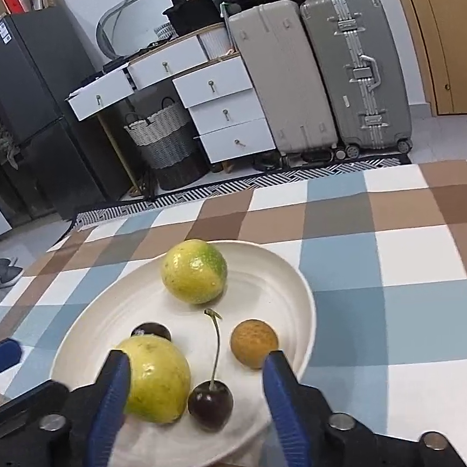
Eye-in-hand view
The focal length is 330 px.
### Does a band rising from the image's bottom edge touch the small brown fruit at pixel <254, 339> before it touches the green-yellow fruit at pixel <194, 268>?
Yes

### Suppose the wrist-camera picture is spun 180 degrees. Of the green-yellow fruit at pixel <194, 268> or the small brown fruit at pixel <254, 339>, which ends up closer to the image's bottom?
The green-yellow fruit

